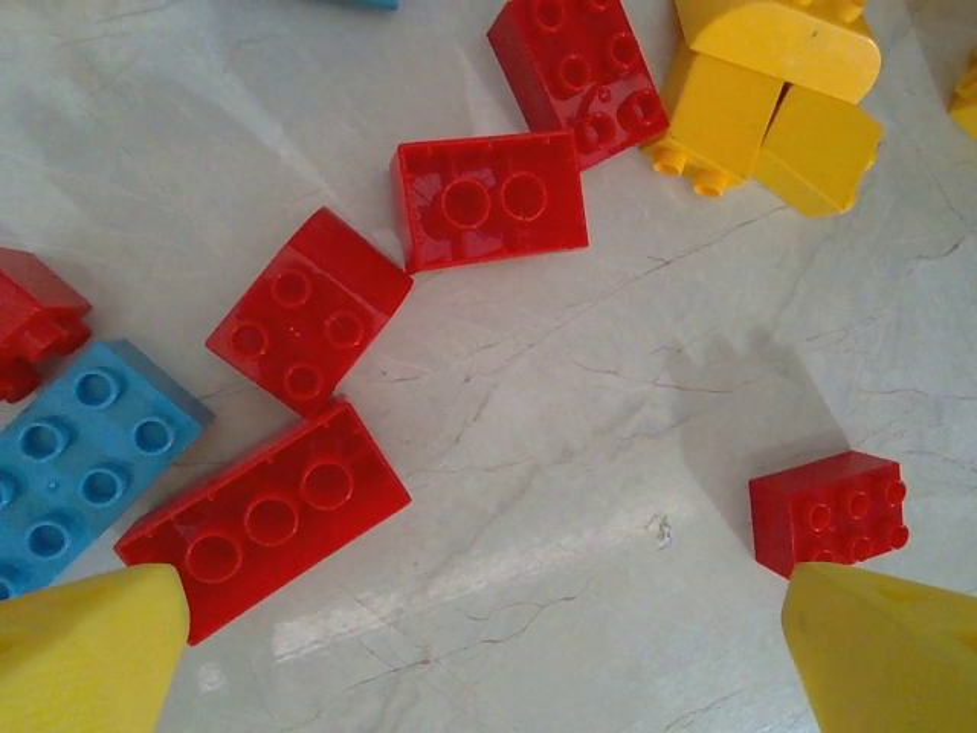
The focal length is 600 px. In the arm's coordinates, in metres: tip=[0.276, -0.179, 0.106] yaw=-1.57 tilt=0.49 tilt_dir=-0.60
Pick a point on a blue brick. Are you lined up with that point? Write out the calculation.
Blue brick: at (83, 458)
Spot straight below the gripper: (409, 492)
Error right in the image ~ -0.075 m
Error up in the image ~ 0.012 m
Image right, in the arm's axes = (cos(yaw), sin(yaw)) = (cos(-1.57), sin(-1.57)) = (0.001, -1.000)
Image up, in the arm's axes = (-sin(yaw), cos(yaw)) = (1.000, 0.001)
Move = error right * image right + error up * image up = -0.075 * (0.001, -1.000) + 0.012 * (1.000, 0.001) = (0.012, 0.075) m
New position = tip + move = (0.276, -0.179) + (0.012, 0.075) = (0.288, -0.104) m
Length of the move = sqrt(0.012**2 + 0.075**2) = 0.076 m
Lined up (within 0.02 m)? 0.076 >= 0.02, so no
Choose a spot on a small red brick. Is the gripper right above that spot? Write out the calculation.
Small red brick: at (826, 509)
Spot straight below the gripper: (409, 492)
Error right in the image ~ 0.137 m
Error up in the image ~ -0.017 m
Image right, in the arm's axes = (cos(yaw), sin(yaw)) = (cos(-1.57), sin(-1.57)) = (0.001, -1.000)
Image up, in the arm's axes = (-sin(yaw), cos(yaw)) = (1.000, 0.001)
Move = error right * image right + error up * image up = 0.137 * (0.001, -1.000) + (-0.017) * (1.000, 0.001) = (-0.017, -0.137) m
New position = tip + move = (0.276, -0.179) + (-0.017, -0.137) = (0.259, -0.316) m
Length of the move = sqrt((-0.017)**2 + (-0.137)**2) = 0.138 m
Lined up (within 0.02 m)? 0.138 >= 0.02, so no
